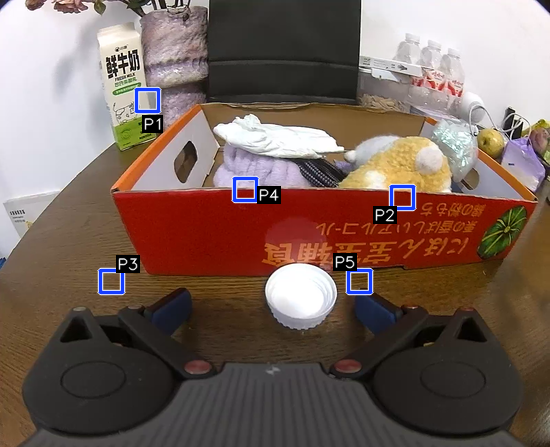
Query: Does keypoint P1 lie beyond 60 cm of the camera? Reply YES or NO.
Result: NO
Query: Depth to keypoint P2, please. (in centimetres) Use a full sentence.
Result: Keypoint P2 appears at a camera distance of 12.6 cm.
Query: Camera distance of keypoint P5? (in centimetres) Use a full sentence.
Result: The camera sees keypoint P5 at a depth of 16.6 cm.
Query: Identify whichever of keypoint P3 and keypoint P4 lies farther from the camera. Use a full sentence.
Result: For keypoint P3 versus keypoint P4, the deeper object is keypoint P3.
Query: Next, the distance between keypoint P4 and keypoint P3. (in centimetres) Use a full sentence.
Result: Taking depth into account, keypoint P4 and keypoint P3 are 13.1 cm apart.
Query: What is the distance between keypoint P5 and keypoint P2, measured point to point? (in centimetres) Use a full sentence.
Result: Between keypoint P5 and keypoint P2, the distance is 6.7 cm.
